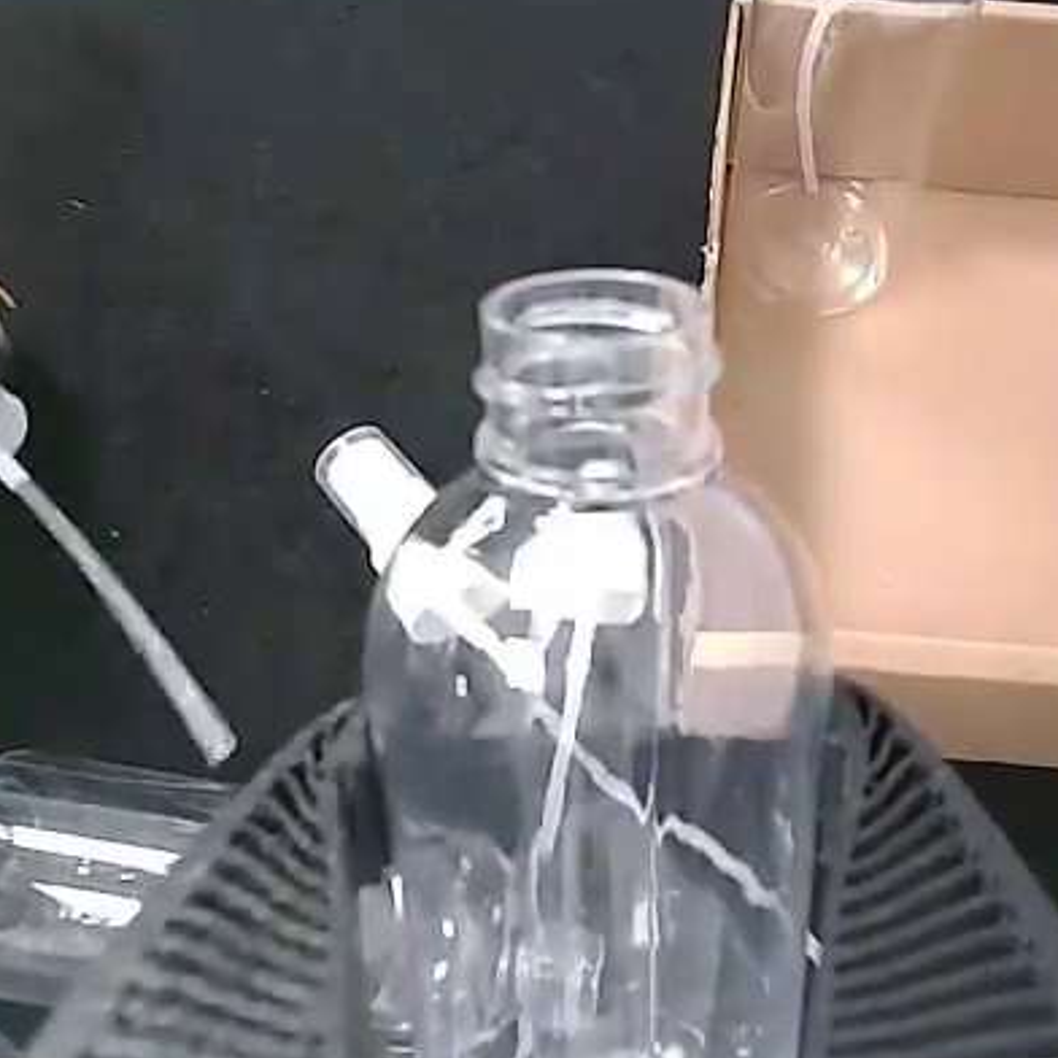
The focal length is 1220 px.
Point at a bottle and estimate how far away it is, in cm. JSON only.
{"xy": [597, 686], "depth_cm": 10.9}
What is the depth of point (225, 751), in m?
0.239
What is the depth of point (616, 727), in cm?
11.0
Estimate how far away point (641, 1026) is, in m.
0.122
